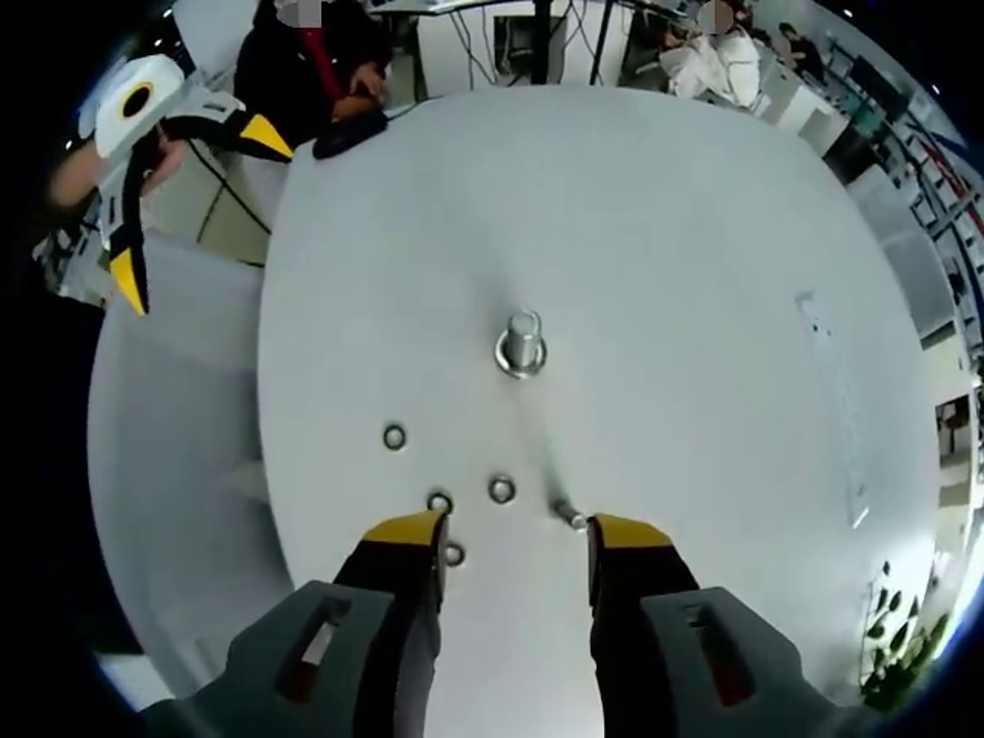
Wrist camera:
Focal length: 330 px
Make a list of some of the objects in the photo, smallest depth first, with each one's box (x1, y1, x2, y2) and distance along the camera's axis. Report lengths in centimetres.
small silver screw: [503, 311, 541, 371]; 18.3 cm
silver metal bolt: [495, 311, 547, 378]; 19.3 cm
small metal nut: [444, 541, 466, 569]; 20.1 cm
small metal nut: [426, 487, 454, 515]; 21.1 cm
small metal nut: [487, 475, 517, 504]; 21.2 cm
small metal nut: [383, 423, 407, 452]; 22.3 cm
black computer mouse: [312, 111, 387, 160]; 29.9 cm

